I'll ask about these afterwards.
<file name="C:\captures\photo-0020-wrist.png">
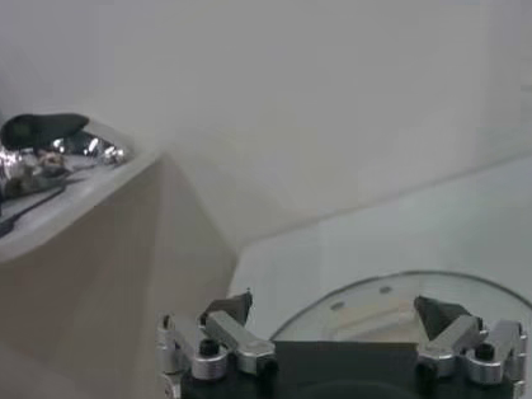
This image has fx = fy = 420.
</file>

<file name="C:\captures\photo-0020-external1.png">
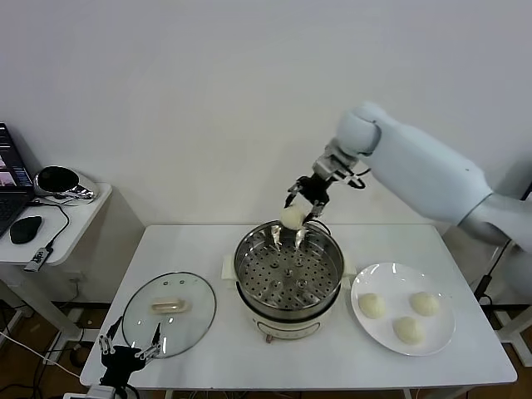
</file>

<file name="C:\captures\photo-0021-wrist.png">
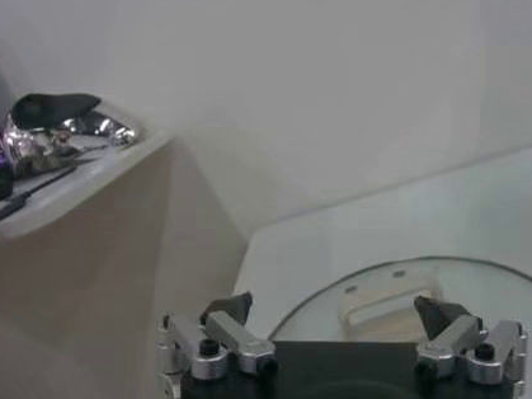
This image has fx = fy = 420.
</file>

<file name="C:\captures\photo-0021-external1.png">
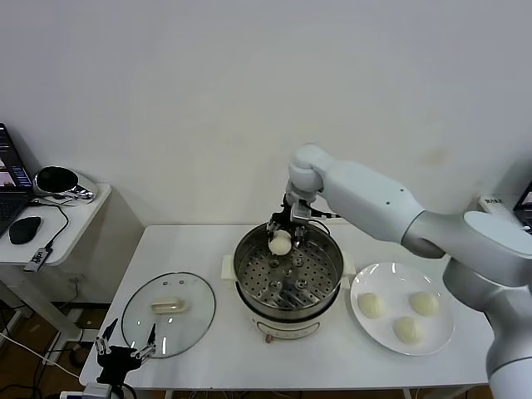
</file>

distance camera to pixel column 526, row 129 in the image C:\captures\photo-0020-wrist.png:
615 mm
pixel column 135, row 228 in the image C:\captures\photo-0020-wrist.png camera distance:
752 mm
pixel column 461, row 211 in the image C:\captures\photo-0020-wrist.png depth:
550 mm
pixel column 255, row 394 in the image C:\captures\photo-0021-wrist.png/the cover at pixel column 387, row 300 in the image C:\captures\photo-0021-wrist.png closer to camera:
pixel column 255, row 394 in the image C:\captures\photo-0021-wrist.png
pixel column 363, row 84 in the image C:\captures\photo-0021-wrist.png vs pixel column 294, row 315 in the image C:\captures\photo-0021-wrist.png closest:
pixel column 294, row 315 in the image C:\captures\photo-0021-wrist.png
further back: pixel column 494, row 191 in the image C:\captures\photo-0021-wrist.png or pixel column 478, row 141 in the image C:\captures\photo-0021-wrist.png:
pixel column 478, row 141 in the image C:\captures\photo-0021-wrist.png
